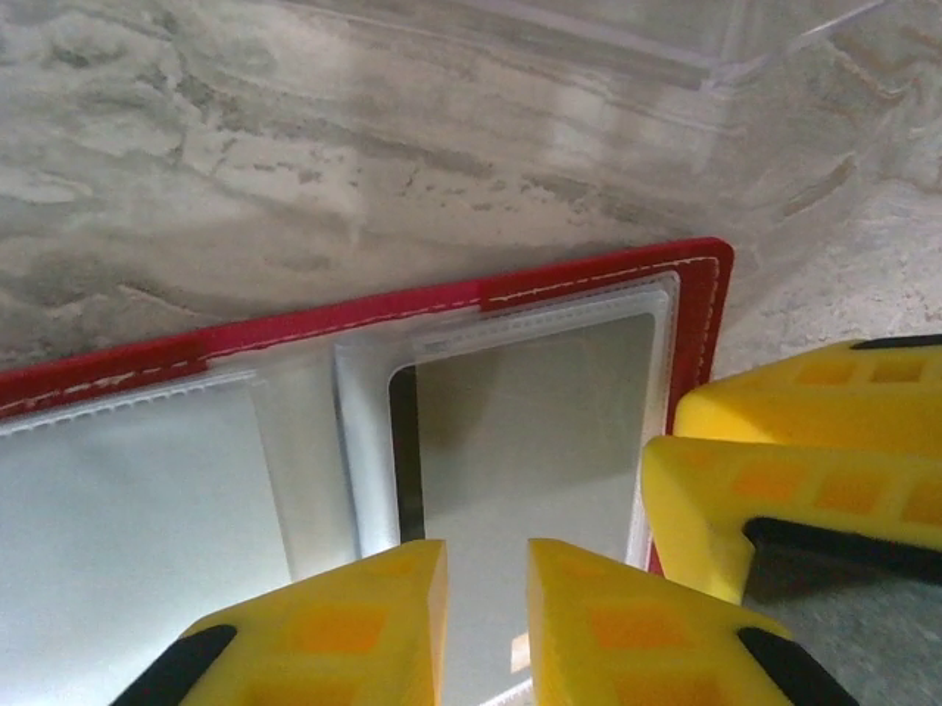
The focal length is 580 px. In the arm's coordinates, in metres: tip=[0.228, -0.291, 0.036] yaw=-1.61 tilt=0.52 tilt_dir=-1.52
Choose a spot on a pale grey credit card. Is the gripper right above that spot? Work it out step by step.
Pale grey credit card: pixel (529, 441)
Going straight down, the gripper lands at: (445, 518)
Gap right in the image ≈ 0.019 m
Gap up in the image ≈ 0.011 m
Image right, in the arm's axes = (cos(yaw), sin(yaw)) = (cos(-1.61), sin(-1.61)) = (-0.039, -0.999)
Image up, in the arm's axes = (-sin(yaw), cos(yaw)) = (0.999, -0.039)
Move = gap right · image right + gap up · image up = 0.019 · (-0.039, -0.999) + 0.011 · (0.999, -0.039) = (0.010, -0.019) m
Goal = tip + move = (0.228, -0.291) + (0.010, -0.019) = (0.238, -0.310) m
Distance to move = √(0.010² + (-0.019)²) = 0.021 m
Lined up (within 0.02 m)? 0.021 ≥ 0.02, so no
